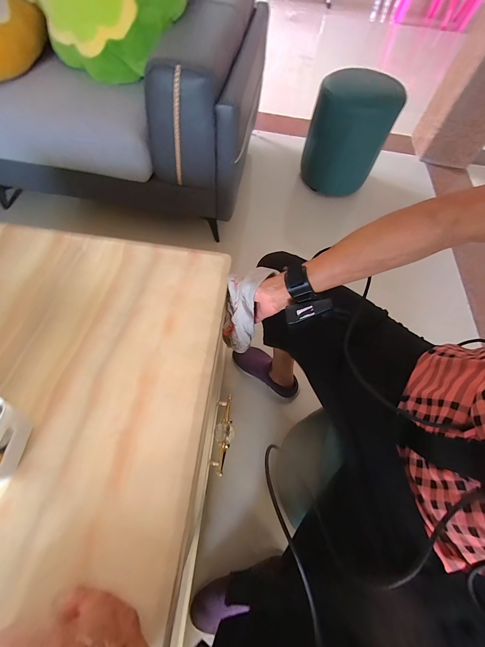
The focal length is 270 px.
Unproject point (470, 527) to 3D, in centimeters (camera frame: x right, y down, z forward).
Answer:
(21.3, 19.0, 25.0)

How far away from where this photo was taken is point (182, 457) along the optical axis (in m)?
0.362

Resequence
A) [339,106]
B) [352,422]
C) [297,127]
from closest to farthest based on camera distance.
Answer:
[352,422], [339,106], [297,127]

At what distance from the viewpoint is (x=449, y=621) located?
0.256m

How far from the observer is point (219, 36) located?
2.941 ft

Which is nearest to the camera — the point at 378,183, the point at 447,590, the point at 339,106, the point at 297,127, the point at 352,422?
the point at 447,590

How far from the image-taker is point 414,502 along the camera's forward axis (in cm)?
30.9

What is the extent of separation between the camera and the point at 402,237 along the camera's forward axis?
0.323 metres

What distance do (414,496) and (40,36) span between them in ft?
5.236

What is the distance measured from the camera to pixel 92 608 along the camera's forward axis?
10.71 inches

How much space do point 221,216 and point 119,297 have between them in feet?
2.385

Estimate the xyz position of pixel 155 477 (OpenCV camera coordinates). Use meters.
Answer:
(-0.113, 0.200, 0.348)

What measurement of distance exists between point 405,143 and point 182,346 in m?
2.279

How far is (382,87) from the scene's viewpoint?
3.495ft

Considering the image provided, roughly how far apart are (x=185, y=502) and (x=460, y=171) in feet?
7.551

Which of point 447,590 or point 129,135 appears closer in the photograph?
point 447,590

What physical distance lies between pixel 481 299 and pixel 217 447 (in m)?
1.310

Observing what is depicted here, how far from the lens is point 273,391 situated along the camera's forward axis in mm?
839

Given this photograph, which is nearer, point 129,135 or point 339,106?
point 129,135

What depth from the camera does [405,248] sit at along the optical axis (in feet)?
1.085

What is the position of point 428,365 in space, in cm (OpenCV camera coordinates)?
(25.9, 5.9, 37.2)

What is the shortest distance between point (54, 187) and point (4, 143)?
172 millimetres

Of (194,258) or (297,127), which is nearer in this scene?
(194,258)
